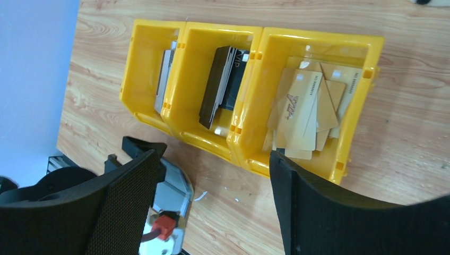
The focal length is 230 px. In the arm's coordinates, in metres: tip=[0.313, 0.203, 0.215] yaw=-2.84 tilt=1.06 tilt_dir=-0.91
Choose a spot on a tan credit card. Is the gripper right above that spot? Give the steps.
Tan credit card: pixel (336, 87)
Where the gripper would land: (293, 151)
Offset right in the image ≈ 0.059 m
Offset up in the image ≈ 0.078 m
Image right, in the arm's axes = (cos(yaw), sin(yaw)) = (cos(-2.84), sin(-2.84)) = (-0.955, -0.297)
Image up, in the arm's axes = (-sin(yaw), cos(yaw)) = (0.297, -0.955)
Move = offset right × image right + offset up × image up = 0.059 × (-0.955, -0.297) + 0.078 × (0.297, -0.955) = (-0.033, -0.092) m
Target = tip + move = (0.313, 0.203) + (-0.033, -0.092) = (0.280, 0.111) m
Length of the move = √((-0.033)² + (-0.092)²) = 0.098 m
Lined up (within 0.02 m)? 0.098 ≥ 0.02, so no
